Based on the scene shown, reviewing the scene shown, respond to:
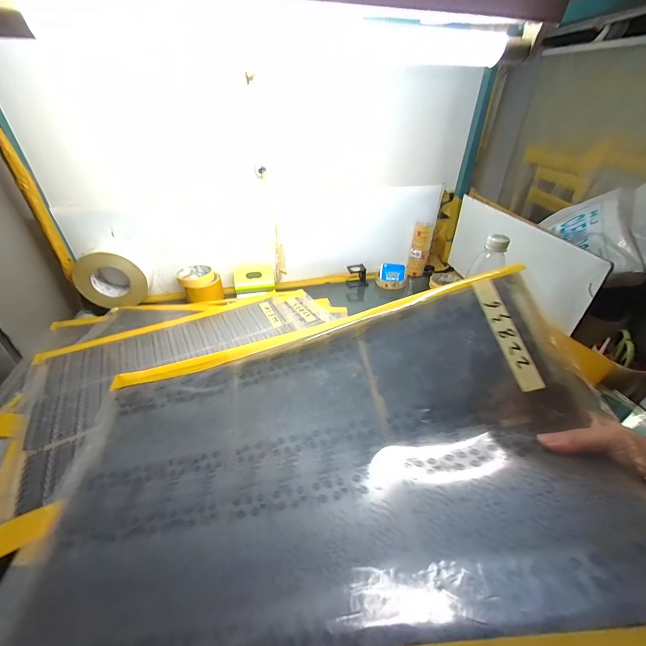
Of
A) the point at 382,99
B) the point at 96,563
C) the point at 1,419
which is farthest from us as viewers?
the point at 382,99

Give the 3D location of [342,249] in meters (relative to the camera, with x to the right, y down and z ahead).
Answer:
(0.071, -0.264, 1.086)

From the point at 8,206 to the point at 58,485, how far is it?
0.66 meters

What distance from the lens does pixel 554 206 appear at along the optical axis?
2.452 feet

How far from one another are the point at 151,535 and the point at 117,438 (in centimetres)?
15.2

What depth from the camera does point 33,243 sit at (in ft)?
2.34

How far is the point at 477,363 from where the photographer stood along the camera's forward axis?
0.34 metres

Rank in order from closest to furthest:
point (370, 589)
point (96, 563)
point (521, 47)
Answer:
point (370, 589) → point (96, 563) → point (521, 47)

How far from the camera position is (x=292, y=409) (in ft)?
1.28

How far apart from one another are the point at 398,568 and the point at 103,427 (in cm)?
42.5

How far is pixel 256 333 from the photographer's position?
63.4cm

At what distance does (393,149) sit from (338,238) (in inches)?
12.84

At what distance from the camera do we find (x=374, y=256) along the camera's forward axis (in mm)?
1029

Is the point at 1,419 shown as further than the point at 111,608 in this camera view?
Yes

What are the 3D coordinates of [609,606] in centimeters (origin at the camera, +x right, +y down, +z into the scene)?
(19.1, 18.8, 20.0)

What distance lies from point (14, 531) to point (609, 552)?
570 millimetres

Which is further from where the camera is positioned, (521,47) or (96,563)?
(521,47)

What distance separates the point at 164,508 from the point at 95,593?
8.4cm

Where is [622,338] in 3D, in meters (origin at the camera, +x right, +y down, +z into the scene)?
(0.538, 0.028, 0.540)

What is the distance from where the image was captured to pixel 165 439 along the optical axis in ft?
1.31

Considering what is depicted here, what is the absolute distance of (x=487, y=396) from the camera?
1.090 ft

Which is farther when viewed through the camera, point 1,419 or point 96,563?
point 1,419

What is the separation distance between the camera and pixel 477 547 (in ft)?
0.80
